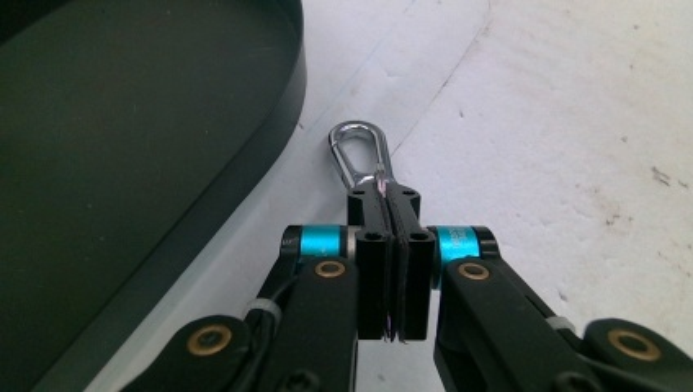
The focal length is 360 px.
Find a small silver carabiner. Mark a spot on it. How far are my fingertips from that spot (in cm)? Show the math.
Where the fingertips would meet: at (376, 219), depth ≈ 11.4 cm
Small silver carabiner: at (350, 129), depth ≈ 15.0 cm
Forward = object depth − fingertip depth = 15.0 − 11.4 = 3.6 cm
Right of the fingertips ≈ -0.8 cm
Down from the fingertips ≈ -3.5 cm
Straight-line distance = √(forward² + right² + down²) = √(3.6² + (-0.8)² + (-3.5)²) = 5.1 cm
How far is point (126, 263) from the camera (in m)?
0.128
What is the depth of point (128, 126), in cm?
14.6
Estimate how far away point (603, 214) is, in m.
0.145
